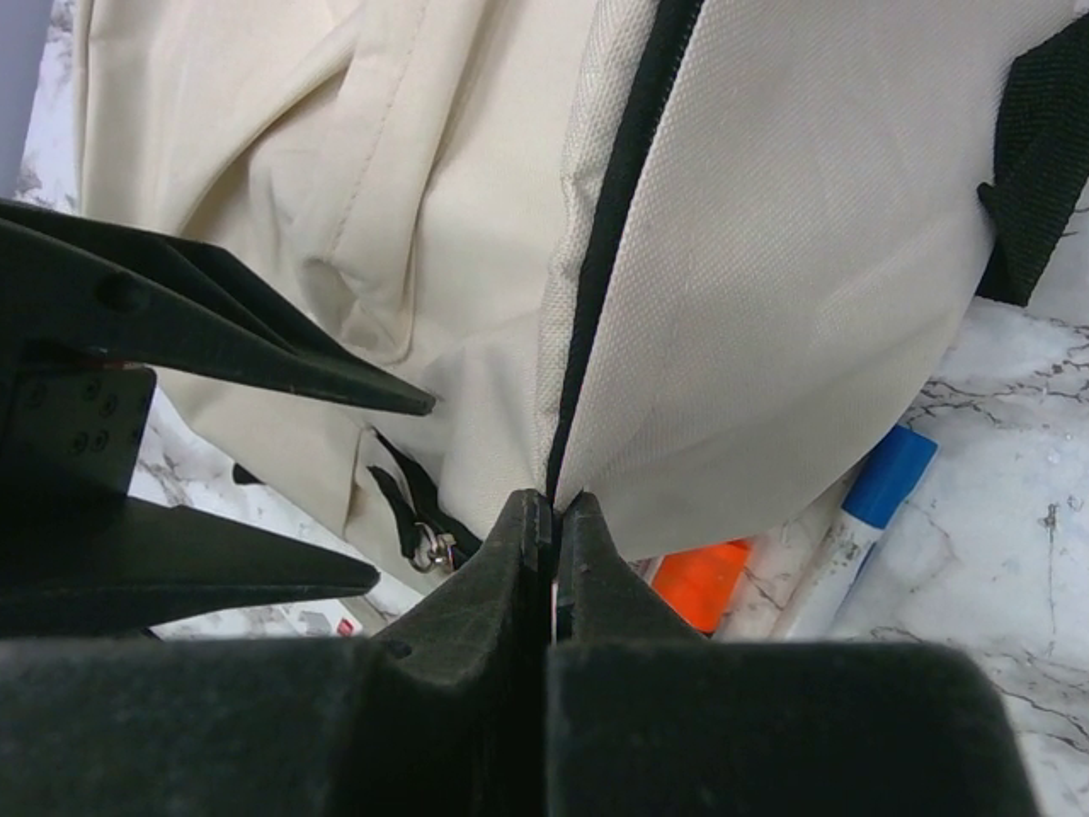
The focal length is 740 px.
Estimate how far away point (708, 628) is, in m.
0.257
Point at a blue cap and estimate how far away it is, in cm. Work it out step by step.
Location: (897, 463)
Edge pixels: (862, 519), (915, 432)
Apparent size = √((915 - 862)² + (519 - 432)²) = 102 px
Real size ≈ 3.1 cm
Depth = focal length · real size / apparent size = 740 · 3.1 / 102 = 22.5 cm
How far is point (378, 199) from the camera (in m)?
0.252
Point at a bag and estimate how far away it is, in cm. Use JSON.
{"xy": [611, 208], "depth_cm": 11.9}
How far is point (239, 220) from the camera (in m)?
0.307
